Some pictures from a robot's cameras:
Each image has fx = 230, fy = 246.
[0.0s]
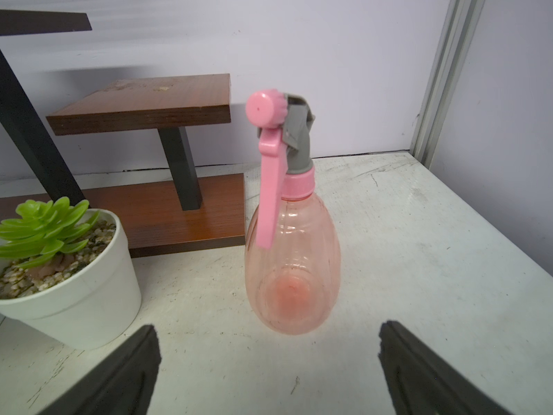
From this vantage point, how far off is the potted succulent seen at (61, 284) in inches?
5.9 inches.
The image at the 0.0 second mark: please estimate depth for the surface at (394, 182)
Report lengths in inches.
15.6 inches.
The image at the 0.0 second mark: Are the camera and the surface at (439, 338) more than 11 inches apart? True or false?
False.
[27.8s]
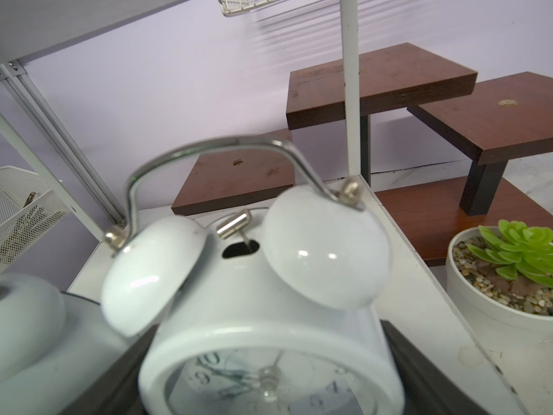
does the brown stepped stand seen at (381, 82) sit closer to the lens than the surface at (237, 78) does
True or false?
True.
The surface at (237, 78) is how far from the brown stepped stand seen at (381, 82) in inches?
11.1 inches.
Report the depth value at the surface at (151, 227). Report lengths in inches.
2.9 inches.
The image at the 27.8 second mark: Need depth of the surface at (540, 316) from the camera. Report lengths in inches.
7.3 inches.
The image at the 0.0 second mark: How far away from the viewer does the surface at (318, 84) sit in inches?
15.8 inches.
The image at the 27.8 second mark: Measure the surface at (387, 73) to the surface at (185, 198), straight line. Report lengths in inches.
9.9 inches.
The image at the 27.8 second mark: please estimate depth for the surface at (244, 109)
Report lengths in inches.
17.5 inches.
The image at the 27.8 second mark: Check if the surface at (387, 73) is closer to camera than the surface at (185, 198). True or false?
True.
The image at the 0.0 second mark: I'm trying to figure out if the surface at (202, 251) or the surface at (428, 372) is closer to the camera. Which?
The surface at (428, 372).
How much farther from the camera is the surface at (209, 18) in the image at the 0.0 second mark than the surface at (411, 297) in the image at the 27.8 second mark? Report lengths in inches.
7.9 inches.
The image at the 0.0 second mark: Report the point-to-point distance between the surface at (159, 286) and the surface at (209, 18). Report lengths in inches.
14.0 inches.
